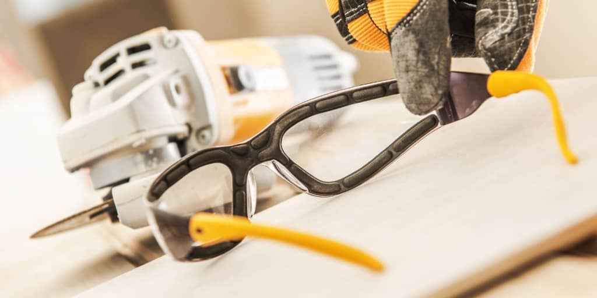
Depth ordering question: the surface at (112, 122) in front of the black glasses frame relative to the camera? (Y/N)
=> N.
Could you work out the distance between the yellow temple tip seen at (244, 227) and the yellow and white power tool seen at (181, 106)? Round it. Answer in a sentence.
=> They're about 20 cm apart.
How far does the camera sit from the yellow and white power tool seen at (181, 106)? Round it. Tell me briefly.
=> Estimated at 40 cm.
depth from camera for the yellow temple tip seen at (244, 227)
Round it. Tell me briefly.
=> 22 cm from the camera.
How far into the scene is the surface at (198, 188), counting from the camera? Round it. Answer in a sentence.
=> It's roughly 29 cm from the lens.
